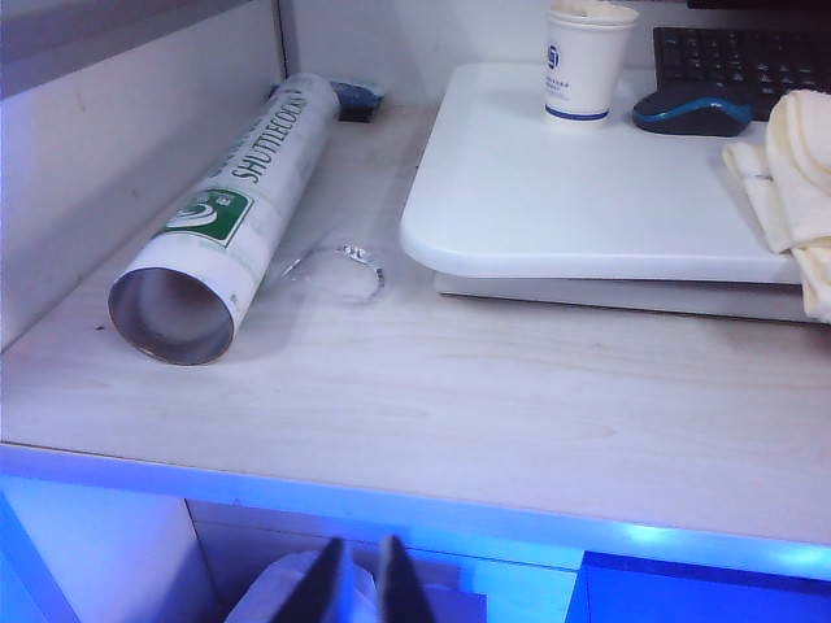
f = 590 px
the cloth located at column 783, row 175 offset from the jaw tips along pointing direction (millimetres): 303
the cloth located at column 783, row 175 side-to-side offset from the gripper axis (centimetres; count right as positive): +22.9
